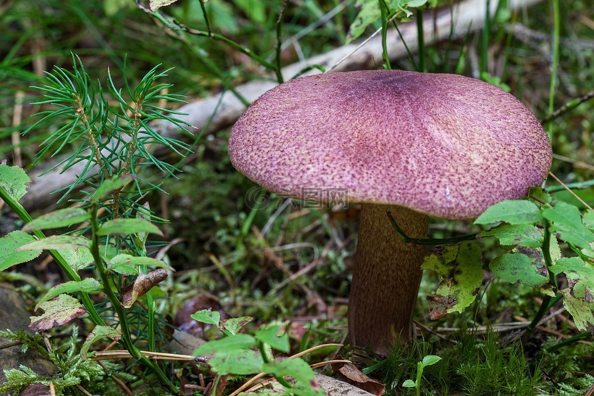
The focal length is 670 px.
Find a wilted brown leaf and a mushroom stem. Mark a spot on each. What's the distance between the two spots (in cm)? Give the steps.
Wilted brown leaf: pixel (57, 313), depth ~ 19.4 cm
Mushroom stem: pixel (385, 278), depth ~ 24.1 cm
Gap in the image plane ~ 10.1 cm
Depth gap = 24.1 - 19.4 = 4.7 cm
Total distance = sqrt(gap in the image plane**2 + depth gap**2) = sqrt(10.1**2 + 4.7**2) = 11.1 cm
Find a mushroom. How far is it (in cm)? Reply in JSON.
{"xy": [392, 169], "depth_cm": 18.8}
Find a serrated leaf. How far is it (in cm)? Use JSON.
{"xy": [455, 277], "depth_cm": 21.1}
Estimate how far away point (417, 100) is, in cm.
20.7
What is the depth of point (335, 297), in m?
0.324
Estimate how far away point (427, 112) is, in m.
0.202
